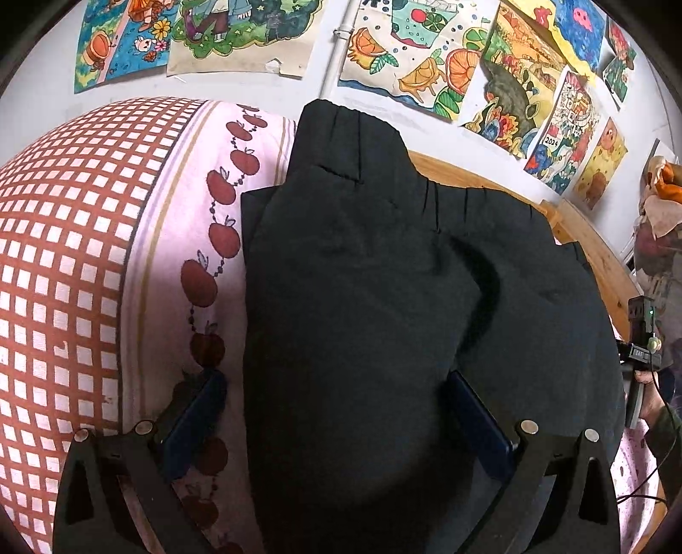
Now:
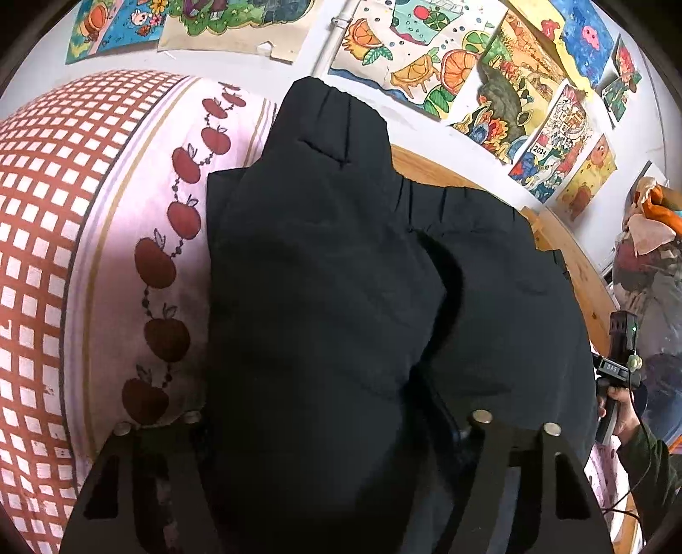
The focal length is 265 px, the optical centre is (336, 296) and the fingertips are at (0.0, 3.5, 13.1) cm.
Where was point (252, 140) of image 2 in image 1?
[279, 159]
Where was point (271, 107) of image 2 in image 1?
[291, 126]
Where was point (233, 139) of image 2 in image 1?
[261, 159]
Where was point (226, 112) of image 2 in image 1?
[251, 133]
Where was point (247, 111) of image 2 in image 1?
[270, 131]
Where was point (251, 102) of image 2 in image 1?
[272, 122]
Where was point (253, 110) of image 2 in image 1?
[275, 129]
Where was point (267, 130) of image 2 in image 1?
[289, 149]
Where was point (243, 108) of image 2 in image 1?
[265, 129]
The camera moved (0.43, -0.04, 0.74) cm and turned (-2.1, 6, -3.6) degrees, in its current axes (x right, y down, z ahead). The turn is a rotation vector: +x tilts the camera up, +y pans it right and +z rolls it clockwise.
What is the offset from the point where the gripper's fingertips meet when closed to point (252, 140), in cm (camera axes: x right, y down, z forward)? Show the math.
Same point in image 1: (279, 159)
Lens distortion: too large to triangulate
Estimated depth ~ 12.6 cm
Right of the camera ~ -4.8 cm
Down from the camera ~ -8.9 cm
Offset = (right, down, depth) - fingertips = (-4.8, -8.9, 12.6) - (0.0, 3.5, 13.1) = (-4.8, -12.4, -0.5) cm
Would closing now pinch that exact spot? no
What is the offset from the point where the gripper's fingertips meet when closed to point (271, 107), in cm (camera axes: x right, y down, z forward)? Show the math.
Same point in image 1: (291, 126)
Lens distortion: too large to triangulate
Estimated depth ~ 14.9 cm
Right of the camera ~ -4.6 cm
Down from the camera ~ -13.5 cm
Offset = (right, down, depth) - fingertips = (-4.6, -13.5, 14.9) - (0.0, 3.5, 13.1) = (-4.6, -17.0, 1.8) cm
Would closing now pinch that exact spot? no
